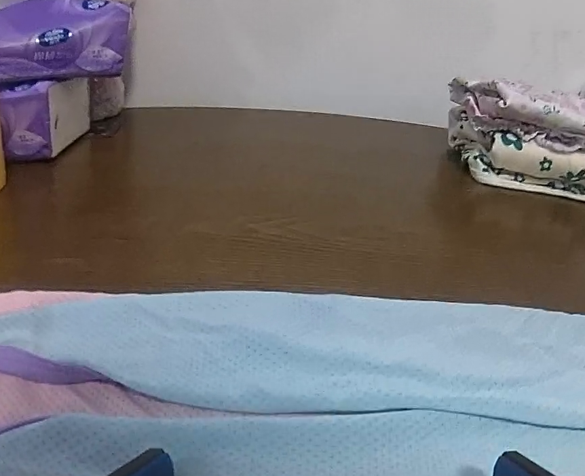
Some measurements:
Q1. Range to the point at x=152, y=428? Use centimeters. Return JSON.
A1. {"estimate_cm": 16.0}

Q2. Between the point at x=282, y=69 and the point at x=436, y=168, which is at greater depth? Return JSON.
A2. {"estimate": "point at x=282, y=69"}

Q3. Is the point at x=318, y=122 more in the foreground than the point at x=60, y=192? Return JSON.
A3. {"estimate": false}

